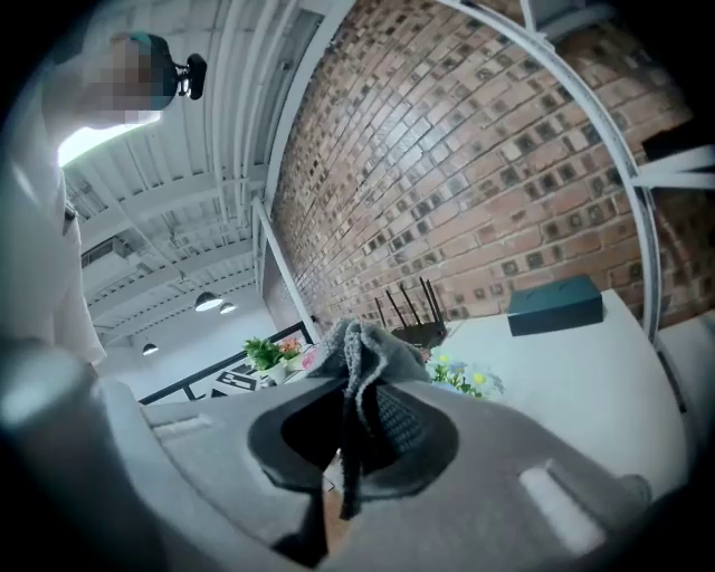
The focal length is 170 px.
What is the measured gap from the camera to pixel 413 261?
2.249 feet

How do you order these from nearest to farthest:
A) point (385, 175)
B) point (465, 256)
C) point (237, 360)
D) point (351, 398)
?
point (351, 398) → point (465, 256) → point (385, 175) → point (237, 360)

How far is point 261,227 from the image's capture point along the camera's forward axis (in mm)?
2293

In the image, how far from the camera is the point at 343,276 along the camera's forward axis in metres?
1.130

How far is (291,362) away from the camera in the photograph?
0.897 m

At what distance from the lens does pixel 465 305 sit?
0.575 meters

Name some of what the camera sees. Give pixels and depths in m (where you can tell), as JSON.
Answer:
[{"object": "bunched grey cloth", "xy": [363, 351], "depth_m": 0.100}, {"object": "flowers", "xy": [463, 378]}]

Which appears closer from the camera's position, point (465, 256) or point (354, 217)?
point (465, 256)

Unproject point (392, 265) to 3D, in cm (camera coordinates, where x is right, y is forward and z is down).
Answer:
(15.7, 77.8, -10.7)

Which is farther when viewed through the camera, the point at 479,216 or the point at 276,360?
the point at 276,360

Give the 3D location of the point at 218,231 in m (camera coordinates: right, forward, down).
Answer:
(-2.405, 2.315, -0.963)

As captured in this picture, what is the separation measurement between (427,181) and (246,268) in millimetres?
4524

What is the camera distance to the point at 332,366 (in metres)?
0.100

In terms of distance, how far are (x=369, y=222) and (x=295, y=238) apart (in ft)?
3.306

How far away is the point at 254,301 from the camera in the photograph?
13.091 ft

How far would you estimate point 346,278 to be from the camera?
43.91 inches

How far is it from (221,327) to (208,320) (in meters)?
0.393

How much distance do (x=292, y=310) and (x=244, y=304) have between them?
7.171ft
